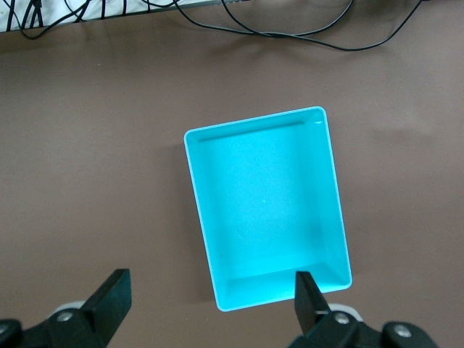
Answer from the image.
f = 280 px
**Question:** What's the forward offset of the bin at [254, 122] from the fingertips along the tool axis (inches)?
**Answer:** 13.5 inches

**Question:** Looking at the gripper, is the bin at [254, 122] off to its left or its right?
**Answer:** right

